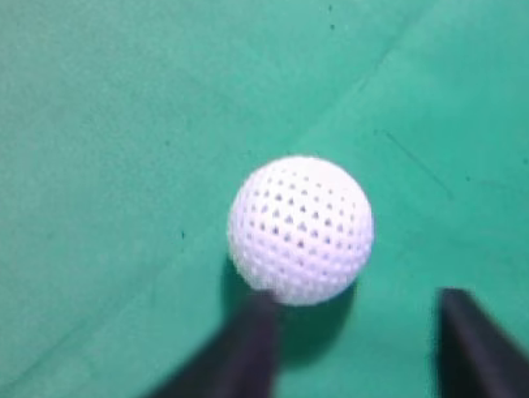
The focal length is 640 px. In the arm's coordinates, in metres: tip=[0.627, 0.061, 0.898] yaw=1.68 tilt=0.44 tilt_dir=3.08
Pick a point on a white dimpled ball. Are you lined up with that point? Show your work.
White dimpled ball: at (300, 217)
Going straight down, the gripper lands at: (340, 289)
Offset right in the picture ≈ -0.013 m
Offset up in the picture ≈ 0.023 m
Picture right, in the arm's axes = (cos(yaw), sin(yaw)) = (cos(1.68), sin(1.68)) = (-0.109, 0.994)
Picture up, in the arm's axes = (-sin(yaw), cos(yaw)) = (-0.994, -0.109)
Move = offset right × picture right + offset up × picture up = -0.013 × (-0.109, 0.994) + 0.023 × (-0.994, -0.109) = (-0.021, -0.015) m
Target = tip + move = (0.627, 0.061) + (-0.021, -0.015) = (0.606, 0.046) m
Length of the move = √((-0.021)² + (-0.015)²) = 0.026 m
Lined up (within 0.02 m)? 0.026 ≥ 0.02, so no
